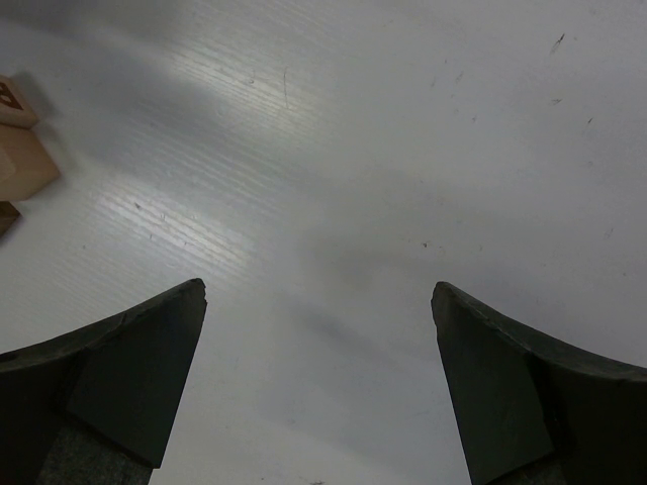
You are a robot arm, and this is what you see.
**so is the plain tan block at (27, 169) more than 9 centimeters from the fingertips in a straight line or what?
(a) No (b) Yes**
(b)

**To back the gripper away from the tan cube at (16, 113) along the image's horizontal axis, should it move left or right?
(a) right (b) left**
(a)

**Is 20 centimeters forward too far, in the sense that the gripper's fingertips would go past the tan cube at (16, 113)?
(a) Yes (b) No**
(a)

